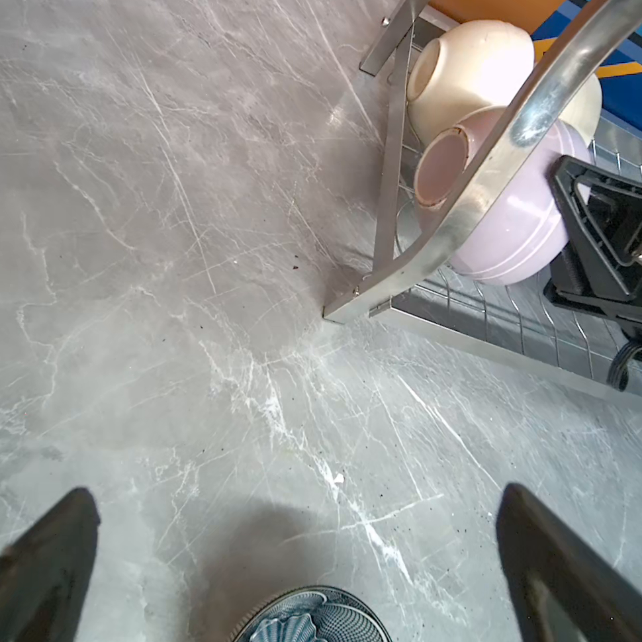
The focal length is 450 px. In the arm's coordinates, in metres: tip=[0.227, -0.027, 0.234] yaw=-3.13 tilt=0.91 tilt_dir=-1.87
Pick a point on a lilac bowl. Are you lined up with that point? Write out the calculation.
Lilac bowl: at (515, 241)
Going straight down, the gripper lands at: (173, 472)
Offset right in the image ≈ 0.167 m
Offset up in the image ≈ 0.118 m
Image right, in the arm's axes = (cos(yaw), sin(yaw)) = (cos(-3.13), sin(-3.13)) = (-1.000, -0.012)
Image up, in the arm's axes = (-sin(yaw), cos(yaw)) = (0.012, -1.000)
Move = offset right × image right + offset up × image up = 0.167 × (-1.000, -0.012) + 0.118 × (0.012, -1.000) = (-0.166, -0.120) m
New position = tip + move = (0.227, -0.027) + (-0.166, -0.120) = (0.061, -0.147) m
Length of the move = √((-0.166)² + (-0.120)²) = 0.205 m
Lined up (within 0.02 m)? 0.205 ≥ 0.02, so no
